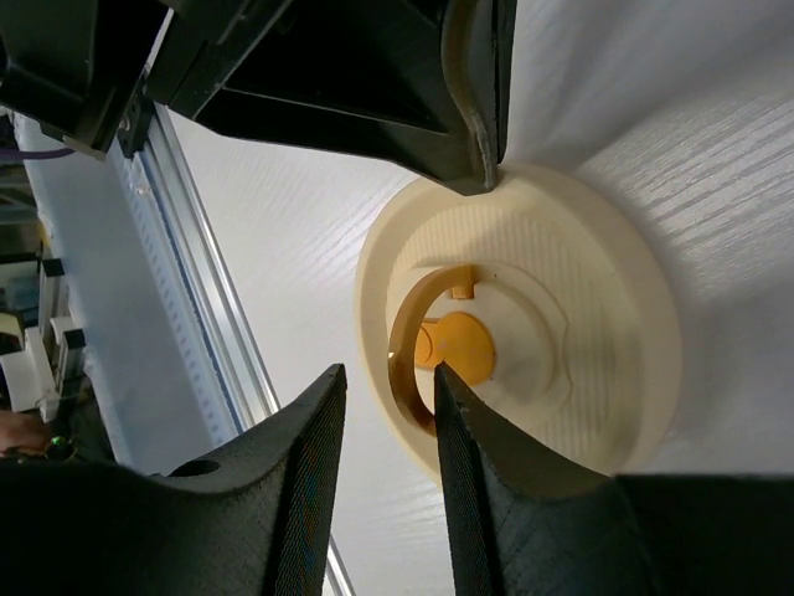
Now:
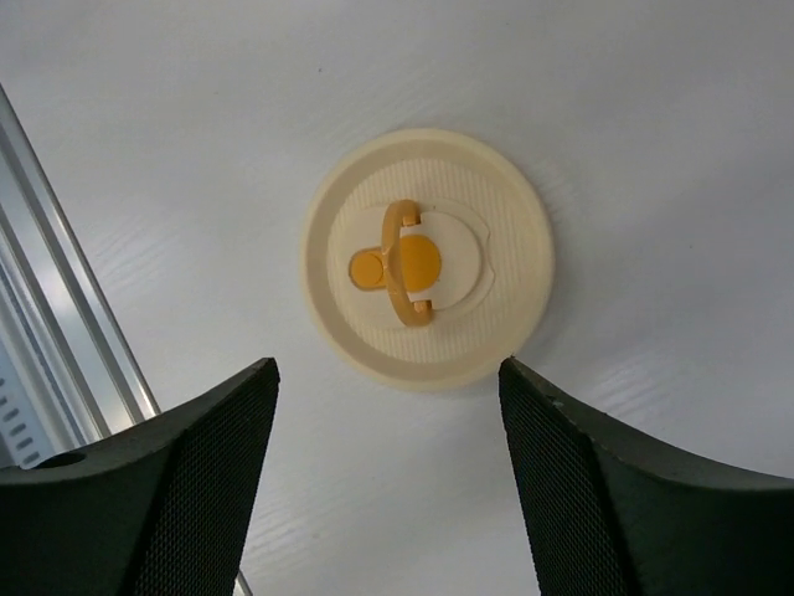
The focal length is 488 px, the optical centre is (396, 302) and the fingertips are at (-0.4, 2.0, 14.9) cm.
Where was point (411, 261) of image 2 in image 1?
[457, 346]
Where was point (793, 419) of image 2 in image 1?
out of view
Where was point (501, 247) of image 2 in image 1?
[583, 351]
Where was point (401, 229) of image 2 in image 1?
[449, 300]
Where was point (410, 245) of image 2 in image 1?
[457, 325]
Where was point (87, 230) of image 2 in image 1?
[225, 246]
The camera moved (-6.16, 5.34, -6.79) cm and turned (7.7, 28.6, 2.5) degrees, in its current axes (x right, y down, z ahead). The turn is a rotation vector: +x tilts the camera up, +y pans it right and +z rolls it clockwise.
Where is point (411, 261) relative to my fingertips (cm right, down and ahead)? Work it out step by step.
In image 1: (457, 346)
Lens distortion: small
Corrected for the turn = (457, 346) rotated by (-7.7, -28.6, -2.5) degrees = (206, 423)
Shift in x = 206 − 411 = -205 px
Pixels from centre = 206 − 396 = -190 px
Depth = (focal length × move right − pixels from centre × move ahead) ÷ shift = (488 × (-6.16) − (-190) × (-6.79)) ÷ (-205) = (-3006.08 − 1290.1) ÷ (-205) = -4296.18 ÷ (-205) = 21.0 cm
Right of the camera = (x − centre x) × depth ÷ focal length = (411 − 396) × 21.0 ÷ 488 = 0.6 cm
Down from the camera = (y − centre y) × depth ÷ focal length = (261 − 302) × 21.0 ÷ 488 = -1.8 cm
From the fingertips = (right, down, depth) − fingertips = (0.6, -1.8, 21.0) − (-0.4, 2.0, 14.9) = (1.0, -3.8, 6.1) cm
Between the fingers? no
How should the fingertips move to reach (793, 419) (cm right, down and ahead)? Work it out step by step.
In image 1: out of view, so can't triangulate
Estimated depth ≈ 18.9 cm
Right of the camera ≈ 15.6 cm
Down from the camera ≈ 4.6 cm
From the fingertips = (right, down, depth) − fingertips = (15.6, 4.6, 18.9) − (-0.4, 2.0, 14.9) = (16.0, 2.6, 4.0) cm
Between the fingers? no
